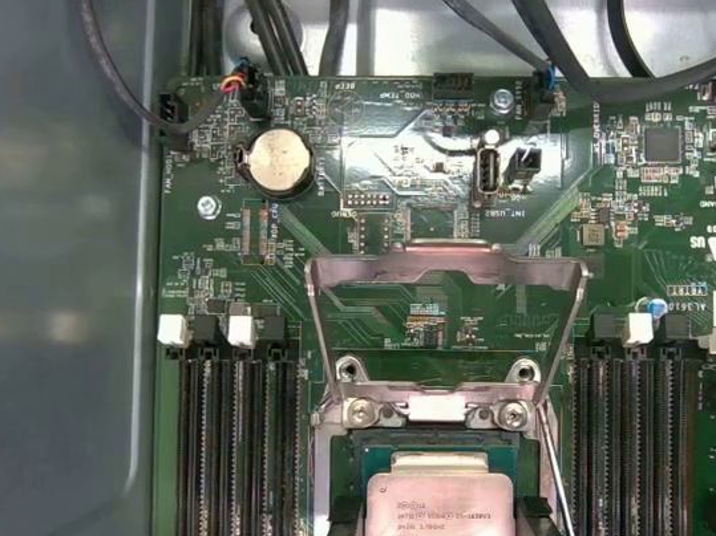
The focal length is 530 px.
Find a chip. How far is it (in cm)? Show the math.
Pixel: (663, 141)
Edges: (644, 145), (680, 145)
Apparent span = 680 - 644 = 36 px
Real span ≈ 1.2 cm
Depth = focal length · real span / apparent span = 530 · 1.2 / 36 = 17.7 cm
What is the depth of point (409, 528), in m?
0.152
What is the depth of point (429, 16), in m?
0.185
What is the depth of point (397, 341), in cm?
16.7
